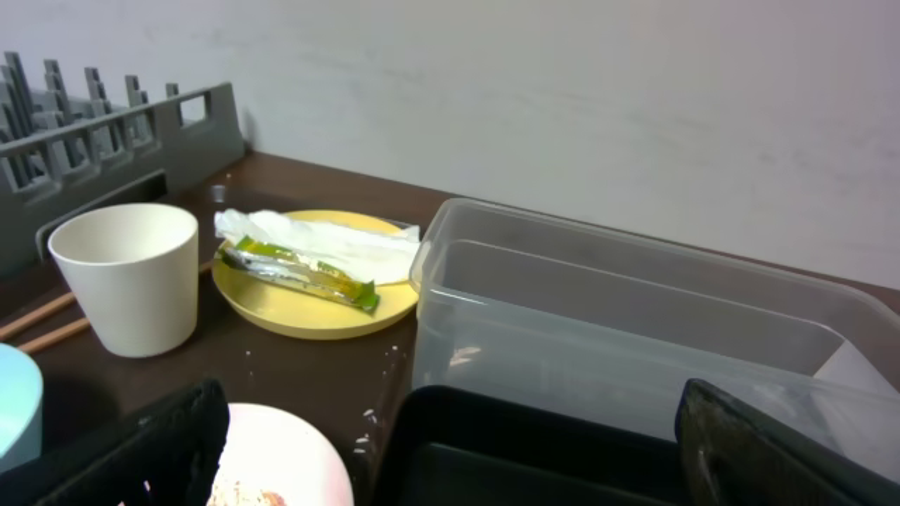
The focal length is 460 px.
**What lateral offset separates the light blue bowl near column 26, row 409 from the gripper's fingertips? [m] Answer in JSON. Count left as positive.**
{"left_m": 0.212}

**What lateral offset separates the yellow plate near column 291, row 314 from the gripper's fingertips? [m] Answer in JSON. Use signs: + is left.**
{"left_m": 0.123}

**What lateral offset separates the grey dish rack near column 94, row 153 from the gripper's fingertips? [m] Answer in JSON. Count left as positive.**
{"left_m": 0.311}

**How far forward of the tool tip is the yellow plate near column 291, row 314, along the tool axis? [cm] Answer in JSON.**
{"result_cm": 23.4}

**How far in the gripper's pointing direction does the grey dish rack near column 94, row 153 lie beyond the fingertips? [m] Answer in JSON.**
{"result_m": 0.323}

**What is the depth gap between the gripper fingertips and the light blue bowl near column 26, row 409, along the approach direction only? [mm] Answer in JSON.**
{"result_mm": 101}

